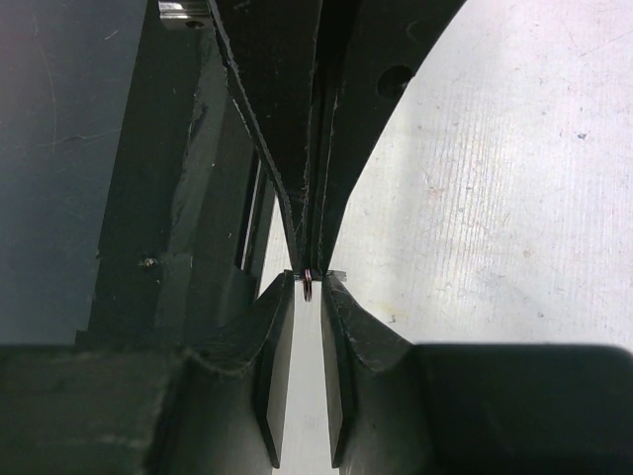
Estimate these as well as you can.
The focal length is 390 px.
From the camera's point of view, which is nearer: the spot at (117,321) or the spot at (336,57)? The spot at (336,57)
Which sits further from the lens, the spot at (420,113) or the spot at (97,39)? The spot at (97,39)
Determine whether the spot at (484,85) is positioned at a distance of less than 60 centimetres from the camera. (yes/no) Yes
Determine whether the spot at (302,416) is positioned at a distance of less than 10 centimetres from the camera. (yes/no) No
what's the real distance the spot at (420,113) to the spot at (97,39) About 32 centimetres
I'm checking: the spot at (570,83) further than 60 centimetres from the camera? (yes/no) No
